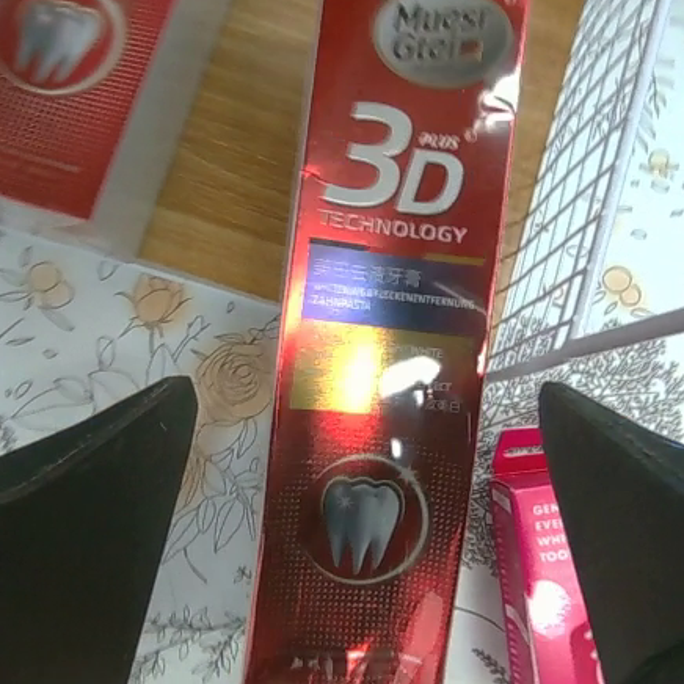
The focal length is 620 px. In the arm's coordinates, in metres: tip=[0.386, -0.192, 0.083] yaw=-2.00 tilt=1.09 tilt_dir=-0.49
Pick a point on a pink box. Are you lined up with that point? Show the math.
Pink box: at (551, 648)
Spot straight below the gripper: (362, 397)
Gap right in the picture ~ 0.058 m
Gap up in the picture ~ -0.068 m
Picture right, in the arm's axes = (cos(yaw), sin(yaw)) = (cos(-2.00), sin(-2.00)) = (-0.416, -0.909)
Picture up, in the arm's axes = (-sin(yaw), cos(yaw)) = (0.909, -0.416)
Move = gap right * picture right + gap up * picture up = 0.058 * (-0.416, -0.909) + (-0.068) * (0.909, -0.416) = (-0.086, -0.024) m
Target = tip + move = (0.386, -0.192) + (-0.086, -0.024) = (0.300, -0.216) m
Distance to move = sqrt((-0.086)**2 + (-0.024)**2) = 0.089 m
Lined up (within 0.02 m)? 0.089 >= 0.02, so no
